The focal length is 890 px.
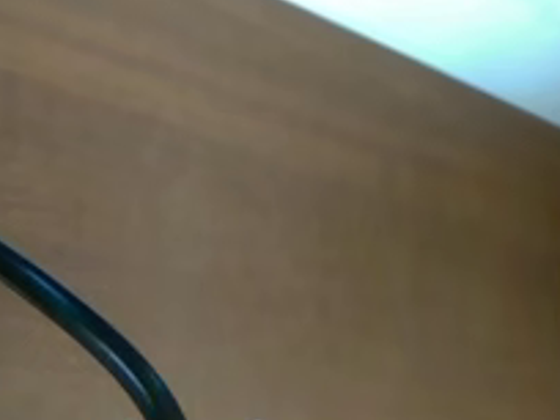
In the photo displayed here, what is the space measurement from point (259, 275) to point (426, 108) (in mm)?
294

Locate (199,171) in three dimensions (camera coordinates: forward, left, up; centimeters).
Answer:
(64.4, 6.0, 2.8)

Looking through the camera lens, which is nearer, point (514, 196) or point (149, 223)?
point (149, 223)

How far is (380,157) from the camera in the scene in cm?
79.0

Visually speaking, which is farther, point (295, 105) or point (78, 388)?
point (295, 105)

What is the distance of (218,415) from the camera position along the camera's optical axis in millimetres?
599

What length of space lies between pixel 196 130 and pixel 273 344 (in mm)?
165

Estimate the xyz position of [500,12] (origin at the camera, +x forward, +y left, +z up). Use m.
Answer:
(0.792, -0.191, 0.174)

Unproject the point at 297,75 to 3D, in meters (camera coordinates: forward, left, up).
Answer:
(0.746, -0.013, 0.113)

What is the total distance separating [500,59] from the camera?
2.861 feet

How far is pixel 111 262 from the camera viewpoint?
0.574 m

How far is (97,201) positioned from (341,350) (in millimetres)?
232

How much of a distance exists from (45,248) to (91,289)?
0.132ft

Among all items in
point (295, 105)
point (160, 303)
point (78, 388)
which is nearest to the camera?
point (78, 388)

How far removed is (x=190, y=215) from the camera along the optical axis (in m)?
0.629

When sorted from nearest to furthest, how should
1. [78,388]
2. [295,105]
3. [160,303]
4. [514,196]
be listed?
[78,388] < [160,303] < [295,105] < [514,196]

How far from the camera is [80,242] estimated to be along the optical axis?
561 mm

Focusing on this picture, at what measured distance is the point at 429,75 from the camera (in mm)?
879

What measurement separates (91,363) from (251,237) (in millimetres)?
167

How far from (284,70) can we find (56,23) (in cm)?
21.2

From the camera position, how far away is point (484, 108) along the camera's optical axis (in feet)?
3.047

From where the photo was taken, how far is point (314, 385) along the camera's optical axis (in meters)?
0.667
